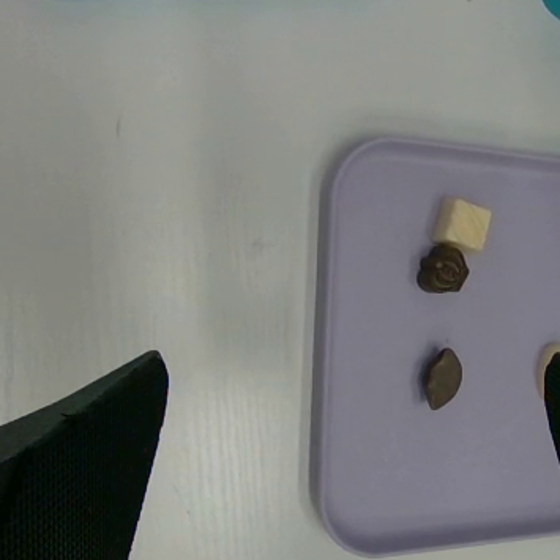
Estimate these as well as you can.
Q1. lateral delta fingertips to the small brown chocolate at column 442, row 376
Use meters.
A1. right by 0.043 m

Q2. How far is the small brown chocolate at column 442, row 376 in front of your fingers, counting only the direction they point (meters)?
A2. 0.097 m

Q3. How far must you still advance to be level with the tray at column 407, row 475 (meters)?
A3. 0.059 m

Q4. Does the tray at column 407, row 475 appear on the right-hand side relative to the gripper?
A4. yes

